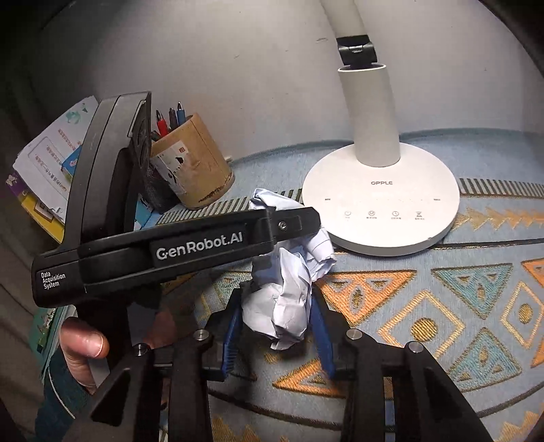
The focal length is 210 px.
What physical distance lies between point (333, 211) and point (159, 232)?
14.1 centimetres

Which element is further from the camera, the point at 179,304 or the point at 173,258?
the point at 179,304

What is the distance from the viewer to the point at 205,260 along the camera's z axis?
0.239 feet

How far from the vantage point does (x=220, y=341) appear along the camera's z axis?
0.076 meters

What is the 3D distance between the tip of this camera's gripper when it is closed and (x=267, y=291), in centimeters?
2.3

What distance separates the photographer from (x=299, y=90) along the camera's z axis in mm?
210

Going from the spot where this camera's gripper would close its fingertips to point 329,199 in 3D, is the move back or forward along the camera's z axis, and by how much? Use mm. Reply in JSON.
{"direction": "forward", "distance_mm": 52}

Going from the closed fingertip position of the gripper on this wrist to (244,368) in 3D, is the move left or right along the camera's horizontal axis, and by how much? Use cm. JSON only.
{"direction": "left", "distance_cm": 2.3}

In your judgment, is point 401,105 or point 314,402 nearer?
point 314,402

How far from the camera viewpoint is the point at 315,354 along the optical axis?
0.400 feet

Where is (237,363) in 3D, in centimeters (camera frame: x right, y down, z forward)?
(-2.8, 9.2, 13.6)

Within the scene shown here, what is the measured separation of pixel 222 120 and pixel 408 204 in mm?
269

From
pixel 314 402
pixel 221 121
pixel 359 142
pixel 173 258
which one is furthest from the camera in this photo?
pixel 221 121

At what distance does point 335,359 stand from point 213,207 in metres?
0.259

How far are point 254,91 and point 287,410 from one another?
1.080 feet

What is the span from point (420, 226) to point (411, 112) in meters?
0.171

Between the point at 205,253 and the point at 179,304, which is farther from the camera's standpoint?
the point at 179,304

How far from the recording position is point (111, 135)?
64mm

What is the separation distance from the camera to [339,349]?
0.070 m

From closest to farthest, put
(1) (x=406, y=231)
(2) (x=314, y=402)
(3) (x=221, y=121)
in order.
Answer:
(2) (x=314, y=402)
(1) (x=406, y=231)
(3) (x=221, y=121)

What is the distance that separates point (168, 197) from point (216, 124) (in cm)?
15.5

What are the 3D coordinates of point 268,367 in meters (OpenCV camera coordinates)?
(-0.004, 0.088, 0.127)

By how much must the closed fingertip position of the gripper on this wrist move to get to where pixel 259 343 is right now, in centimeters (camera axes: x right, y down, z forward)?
(-1.2, 3.9, 1.2)

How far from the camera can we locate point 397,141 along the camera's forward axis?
166 mm

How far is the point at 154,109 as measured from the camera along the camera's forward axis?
0.263 m

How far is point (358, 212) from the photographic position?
0.525ft

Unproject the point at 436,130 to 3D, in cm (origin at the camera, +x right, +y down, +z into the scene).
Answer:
(21.2, -14.4, 18.4)
